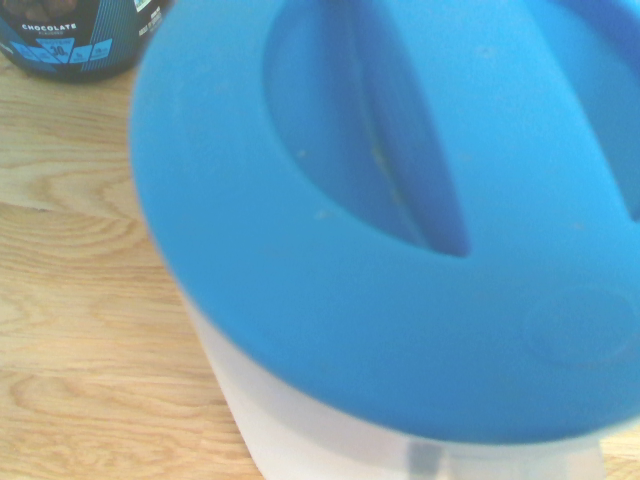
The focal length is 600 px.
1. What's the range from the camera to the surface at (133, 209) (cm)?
38.9
